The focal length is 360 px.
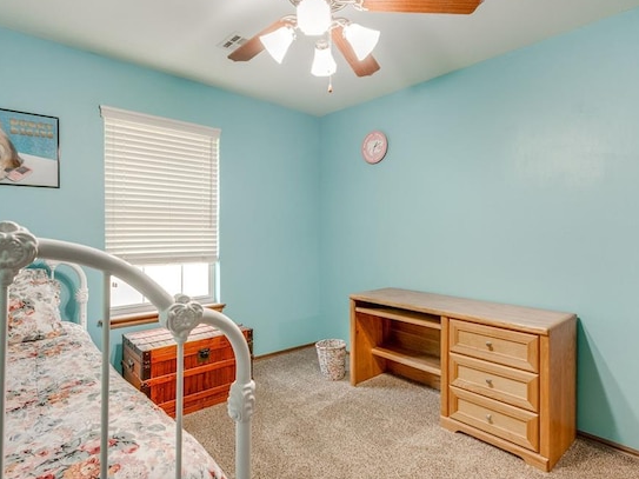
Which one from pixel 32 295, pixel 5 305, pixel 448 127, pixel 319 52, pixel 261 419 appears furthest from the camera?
pixel 448 127

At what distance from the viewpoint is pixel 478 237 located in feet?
8.46

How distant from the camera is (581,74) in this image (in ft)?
6.86

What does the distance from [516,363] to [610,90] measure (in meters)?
1.59

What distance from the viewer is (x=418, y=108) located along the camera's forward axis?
2905 millimetres

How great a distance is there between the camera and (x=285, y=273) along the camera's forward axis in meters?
3.50

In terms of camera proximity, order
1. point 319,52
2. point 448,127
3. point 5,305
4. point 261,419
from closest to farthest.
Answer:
1. point 5,305
2. point 319,52
3. point 261,419
4. point 448,127

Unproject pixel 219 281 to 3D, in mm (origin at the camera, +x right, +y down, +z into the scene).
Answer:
(-852, 360, 3059)

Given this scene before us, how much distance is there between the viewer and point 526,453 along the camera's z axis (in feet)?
6.14

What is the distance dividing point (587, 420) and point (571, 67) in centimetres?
206

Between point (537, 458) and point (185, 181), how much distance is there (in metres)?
2.85

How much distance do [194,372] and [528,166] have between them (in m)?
2.56

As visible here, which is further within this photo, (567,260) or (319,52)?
(567,260)

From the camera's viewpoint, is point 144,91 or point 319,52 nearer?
point 319,52

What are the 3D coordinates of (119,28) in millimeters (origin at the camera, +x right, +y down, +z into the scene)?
(-1180, -1242, 2093)

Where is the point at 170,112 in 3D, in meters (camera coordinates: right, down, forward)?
(-1.15, -0.98, 2.74)

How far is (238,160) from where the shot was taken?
314 centimetres

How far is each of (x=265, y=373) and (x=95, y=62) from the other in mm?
2615

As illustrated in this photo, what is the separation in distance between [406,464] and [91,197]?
252cm

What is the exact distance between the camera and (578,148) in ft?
6.94

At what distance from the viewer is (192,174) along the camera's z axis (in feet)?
9.45

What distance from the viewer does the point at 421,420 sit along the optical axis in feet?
7.50
